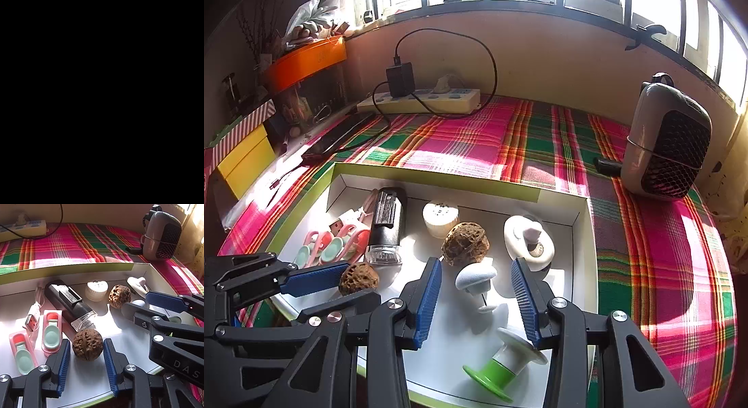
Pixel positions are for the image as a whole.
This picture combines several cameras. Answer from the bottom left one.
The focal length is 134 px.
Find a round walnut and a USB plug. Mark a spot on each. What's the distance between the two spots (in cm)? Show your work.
Round walnut: at (88, 344), depth ≈ 11.1 cm
USB plug: at (32, 318), depth ≈ 12.4 cm
Difference across the image ≈ 5.9 cm
Depth difference = 12.4 - 11.1 = 1.3 cm
Total distance = √(difference across the image² + depth difference²) = √(5.9² + 1.3²) = 6.0 cm
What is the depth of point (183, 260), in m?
0.562
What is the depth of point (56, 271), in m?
0.157
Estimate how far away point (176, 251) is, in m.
0.577
